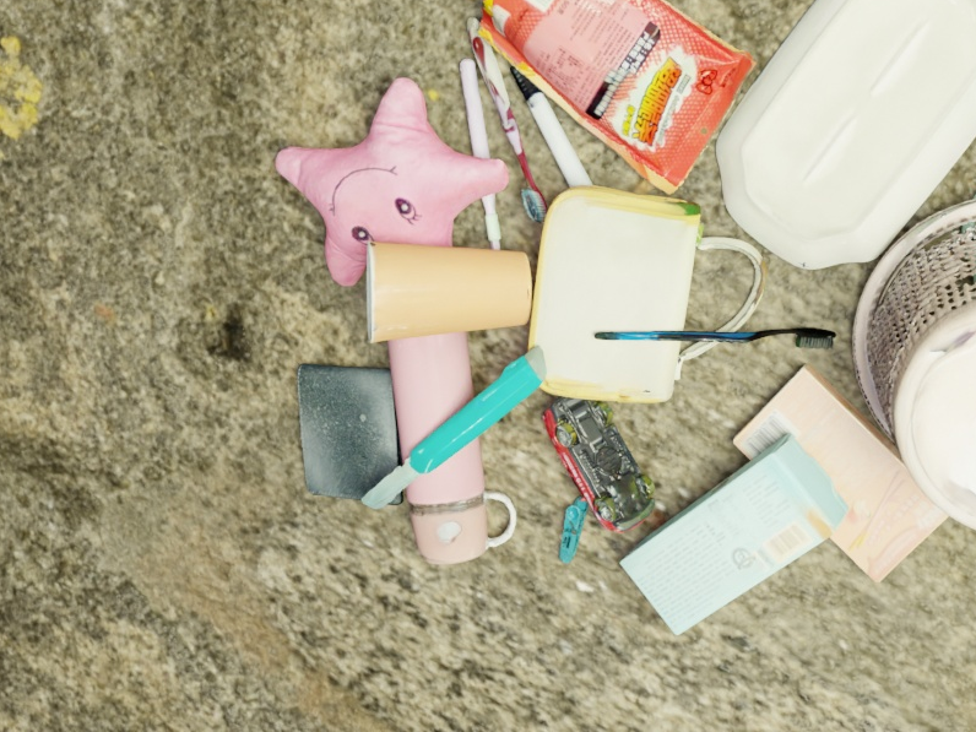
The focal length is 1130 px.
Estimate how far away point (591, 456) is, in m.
0.89
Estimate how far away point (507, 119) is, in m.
0.90
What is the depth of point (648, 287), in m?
0.86
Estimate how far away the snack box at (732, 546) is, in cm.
87.1
